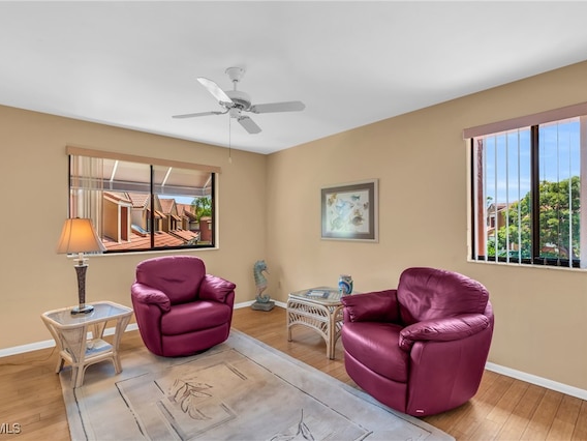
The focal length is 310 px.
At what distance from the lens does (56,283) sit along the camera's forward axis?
340 cm

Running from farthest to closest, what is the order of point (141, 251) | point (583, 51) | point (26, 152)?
point (141, 251) > point (26, 152) > point (583, 51)

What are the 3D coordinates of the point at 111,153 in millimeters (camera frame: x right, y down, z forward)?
(-2298, -838, 3774)

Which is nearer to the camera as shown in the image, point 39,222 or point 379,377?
point 379,377

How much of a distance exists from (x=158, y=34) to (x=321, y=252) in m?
3.34

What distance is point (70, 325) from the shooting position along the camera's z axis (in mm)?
2367

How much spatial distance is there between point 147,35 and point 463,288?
293 centimetres

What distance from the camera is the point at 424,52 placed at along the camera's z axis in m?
2.33

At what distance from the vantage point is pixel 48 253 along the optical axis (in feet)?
11.0

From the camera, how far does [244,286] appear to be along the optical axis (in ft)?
17.0

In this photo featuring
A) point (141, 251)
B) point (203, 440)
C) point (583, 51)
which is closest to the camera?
point (203, 440)

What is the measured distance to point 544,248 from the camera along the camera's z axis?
2.77 meters

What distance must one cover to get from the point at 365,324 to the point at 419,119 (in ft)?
7.60

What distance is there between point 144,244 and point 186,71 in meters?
2.63

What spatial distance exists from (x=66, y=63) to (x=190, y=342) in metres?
2.64

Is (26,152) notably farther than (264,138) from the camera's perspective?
No

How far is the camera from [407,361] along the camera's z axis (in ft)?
6.81

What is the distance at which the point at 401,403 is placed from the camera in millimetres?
2115

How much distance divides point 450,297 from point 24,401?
343cm

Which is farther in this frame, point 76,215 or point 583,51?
point 76,215

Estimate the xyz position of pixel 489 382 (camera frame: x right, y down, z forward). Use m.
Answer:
(1.68, 1.40, 2.74)

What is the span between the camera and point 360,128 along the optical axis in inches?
160

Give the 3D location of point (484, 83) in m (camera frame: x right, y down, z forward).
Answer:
(1.72, -1.24, 2.88)
